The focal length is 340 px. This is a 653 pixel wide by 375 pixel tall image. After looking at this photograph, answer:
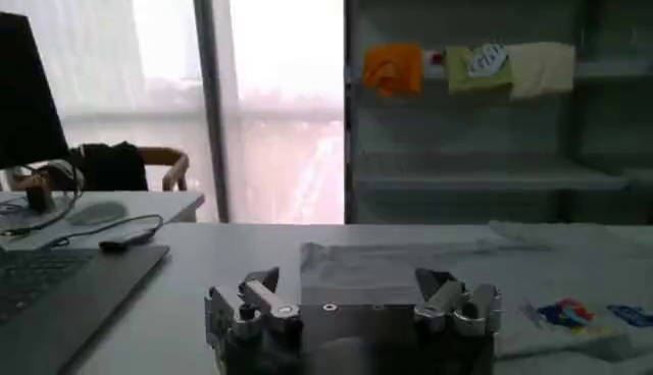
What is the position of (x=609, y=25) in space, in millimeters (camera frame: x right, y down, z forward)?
(988, -581, 1174)

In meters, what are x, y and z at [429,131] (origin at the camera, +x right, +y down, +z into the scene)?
(0.435, -0.257, 1.444)

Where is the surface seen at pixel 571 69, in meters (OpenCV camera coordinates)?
(0.743, -0.371, 1.015)

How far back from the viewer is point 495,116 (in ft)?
4.631

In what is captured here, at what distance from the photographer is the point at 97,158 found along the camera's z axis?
5.006 ft

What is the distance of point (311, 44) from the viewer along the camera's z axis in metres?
1.564

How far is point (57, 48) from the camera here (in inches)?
67.14

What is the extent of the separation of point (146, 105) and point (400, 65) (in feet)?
4.574

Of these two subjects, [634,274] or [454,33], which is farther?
[454,33]

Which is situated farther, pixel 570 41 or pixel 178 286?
pixel 570 41

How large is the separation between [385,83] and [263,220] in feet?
3.592

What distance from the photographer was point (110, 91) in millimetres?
1756

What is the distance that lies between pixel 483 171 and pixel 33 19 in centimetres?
222.1

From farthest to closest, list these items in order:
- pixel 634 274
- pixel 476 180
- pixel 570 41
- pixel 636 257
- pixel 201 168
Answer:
pixel 201 168 → pixel 570 41 → pixel 476 180 → pixel 636 257 → pixel 634 274

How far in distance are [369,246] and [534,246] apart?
10.11 inches

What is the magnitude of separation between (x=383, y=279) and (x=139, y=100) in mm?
1795

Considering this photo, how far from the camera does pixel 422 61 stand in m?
1.060

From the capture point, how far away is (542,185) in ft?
3.623

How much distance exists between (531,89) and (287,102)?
1.046 m

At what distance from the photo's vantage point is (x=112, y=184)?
5.126ft

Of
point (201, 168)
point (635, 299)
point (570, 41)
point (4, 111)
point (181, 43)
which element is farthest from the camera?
point (201, 168)

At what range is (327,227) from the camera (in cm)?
62.2

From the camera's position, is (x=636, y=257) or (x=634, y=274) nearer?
(x=634, y=274)
